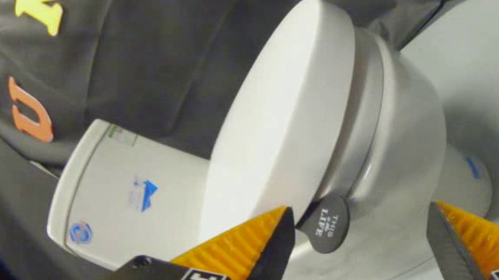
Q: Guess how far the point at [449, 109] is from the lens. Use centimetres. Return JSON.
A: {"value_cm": 56.7}
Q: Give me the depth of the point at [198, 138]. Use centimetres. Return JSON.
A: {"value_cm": 124.7}
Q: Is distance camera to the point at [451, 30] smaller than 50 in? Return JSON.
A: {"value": true}
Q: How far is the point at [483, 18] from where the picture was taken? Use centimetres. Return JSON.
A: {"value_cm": 51.0}
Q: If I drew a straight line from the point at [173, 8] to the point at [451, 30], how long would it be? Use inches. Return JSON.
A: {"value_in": 37.0}
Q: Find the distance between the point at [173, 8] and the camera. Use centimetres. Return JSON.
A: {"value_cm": 85.1}
